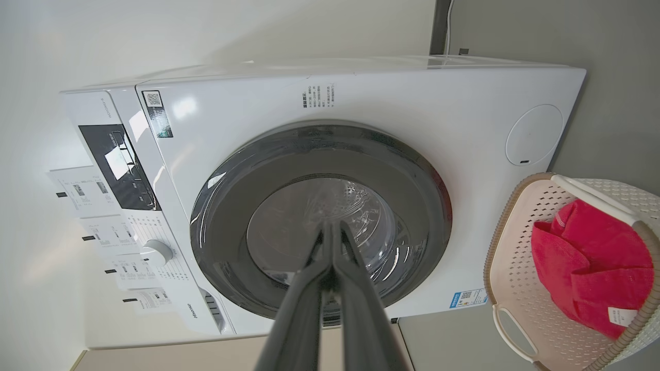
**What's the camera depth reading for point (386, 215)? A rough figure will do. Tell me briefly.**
Looks like 48 centimetres.

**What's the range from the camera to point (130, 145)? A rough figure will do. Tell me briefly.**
Point (130, 145) sits about 38 centimetres away.

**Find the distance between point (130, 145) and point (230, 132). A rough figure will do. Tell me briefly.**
~16 centimetres

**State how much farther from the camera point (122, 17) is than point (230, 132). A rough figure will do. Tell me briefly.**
Approximately 23 centimetres.

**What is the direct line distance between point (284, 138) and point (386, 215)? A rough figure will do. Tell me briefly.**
Approximately 25 centimetres.

